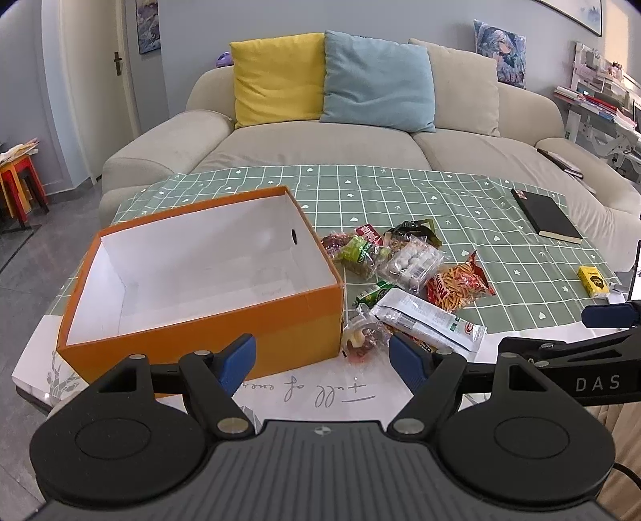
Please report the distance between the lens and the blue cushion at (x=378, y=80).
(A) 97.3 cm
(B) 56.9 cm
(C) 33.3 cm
A
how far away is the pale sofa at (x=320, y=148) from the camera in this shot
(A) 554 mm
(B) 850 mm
B
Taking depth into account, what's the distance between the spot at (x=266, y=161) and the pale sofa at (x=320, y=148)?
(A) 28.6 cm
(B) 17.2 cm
B
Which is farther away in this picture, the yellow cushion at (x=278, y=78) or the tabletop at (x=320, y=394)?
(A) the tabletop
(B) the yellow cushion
B
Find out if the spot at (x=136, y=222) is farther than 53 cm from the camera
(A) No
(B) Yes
A
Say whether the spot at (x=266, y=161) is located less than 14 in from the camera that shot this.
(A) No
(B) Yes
A
